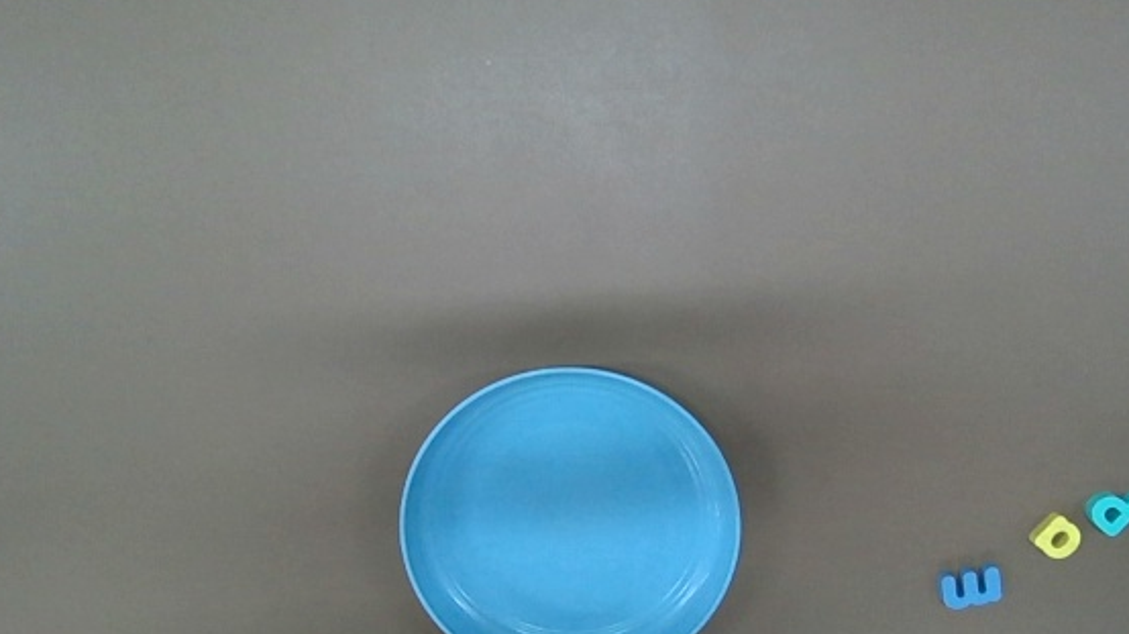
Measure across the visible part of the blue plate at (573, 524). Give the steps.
Real size: about 19.5 cm
Opposite edges: (402, 525), (738, 525)
Size in pixels = 738 - 402 = 336 px
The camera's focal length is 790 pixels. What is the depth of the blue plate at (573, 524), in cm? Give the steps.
Distance = focal length * real size / size in pixels = 790 * 19.5 / 336 = 45.8 cm
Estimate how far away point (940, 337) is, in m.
0.459
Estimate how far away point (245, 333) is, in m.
0.457
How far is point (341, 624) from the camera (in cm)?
49.4
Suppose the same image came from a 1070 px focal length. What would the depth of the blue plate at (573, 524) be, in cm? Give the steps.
Distance = focal length * real size / size in pixels = 1070 * 19.5 / 336 = 62.1 cm
